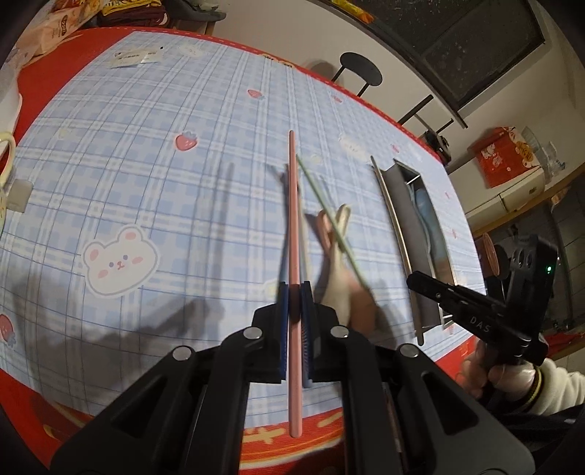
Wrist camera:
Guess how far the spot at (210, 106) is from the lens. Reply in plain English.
Around 24.5 centimeters.
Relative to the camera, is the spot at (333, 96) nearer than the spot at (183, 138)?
nope
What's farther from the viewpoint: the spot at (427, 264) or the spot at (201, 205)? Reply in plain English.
The spot at (427, 264) is more distant.
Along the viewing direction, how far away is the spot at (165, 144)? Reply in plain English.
Estimated at 19.3 centimeters.
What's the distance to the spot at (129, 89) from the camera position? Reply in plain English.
Around 18.9 centimeters.
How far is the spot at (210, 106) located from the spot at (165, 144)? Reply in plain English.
Looks like 9.4 centimeters.
